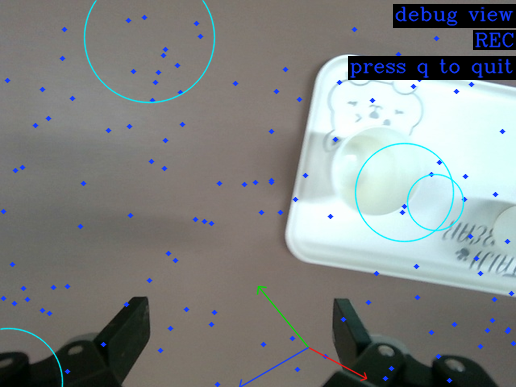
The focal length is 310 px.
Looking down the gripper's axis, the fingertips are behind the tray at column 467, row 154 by 18.3 cm.
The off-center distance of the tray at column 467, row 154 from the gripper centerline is 23.6 cm to the right.
